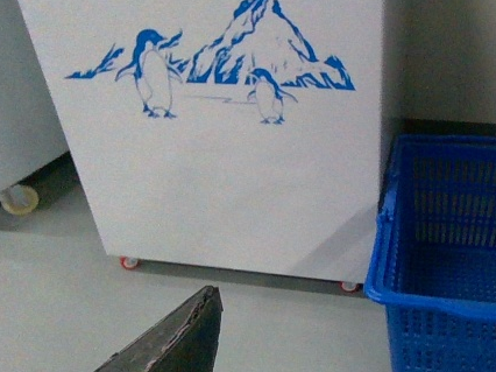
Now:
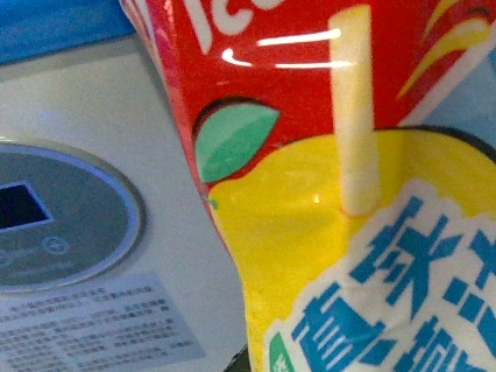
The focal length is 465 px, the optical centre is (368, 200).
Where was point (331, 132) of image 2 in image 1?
out of view
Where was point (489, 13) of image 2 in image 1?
out of view
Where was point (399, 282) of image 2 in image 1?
out of view
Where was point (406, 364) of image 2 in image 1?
out of view
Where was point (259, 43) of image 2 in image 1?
out of view
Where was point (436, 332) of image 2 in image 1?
out of view
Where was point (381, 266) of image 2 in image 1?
out of view
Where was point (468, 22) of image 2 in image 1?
out of view
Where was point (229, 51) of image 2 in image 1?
out of view
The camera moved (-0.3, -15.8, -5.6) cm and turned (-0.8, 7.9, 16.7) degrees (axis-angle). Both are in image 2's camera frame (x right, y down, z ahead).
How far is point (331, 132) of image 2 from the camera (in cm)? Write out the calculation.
In image 1: out of view, so can't triangulate
Estimated depth: about 6.0 cm
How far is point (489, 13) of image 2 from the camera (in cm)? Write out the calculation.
In image 1: out of view, so can't triangulate
Estimated depth: about 6.2 cm
